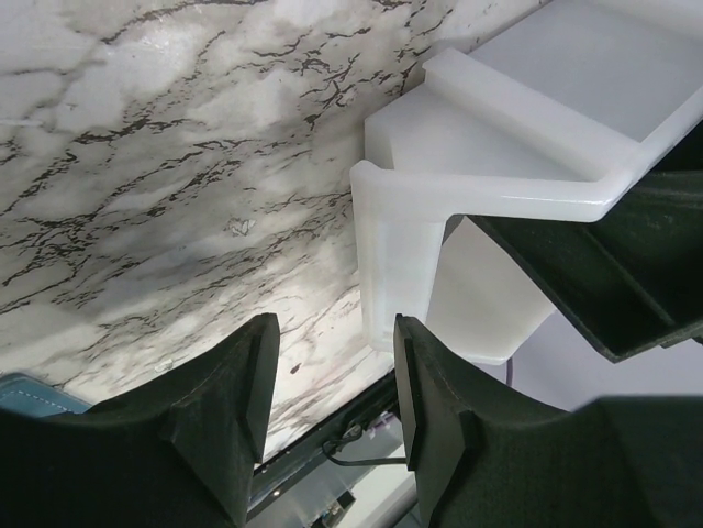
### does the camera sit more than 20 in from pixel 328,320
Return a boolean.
false

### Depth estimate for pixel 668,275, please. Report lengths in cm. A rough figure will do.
13 cm

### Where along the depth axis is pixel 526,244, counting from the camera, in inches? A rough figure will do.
6 in

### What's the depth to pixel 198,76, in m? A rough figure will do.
0.10 m

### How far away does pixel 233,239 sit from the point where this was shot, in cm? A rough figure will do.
15 cm

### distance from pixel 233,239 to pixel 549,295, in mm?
112 mm

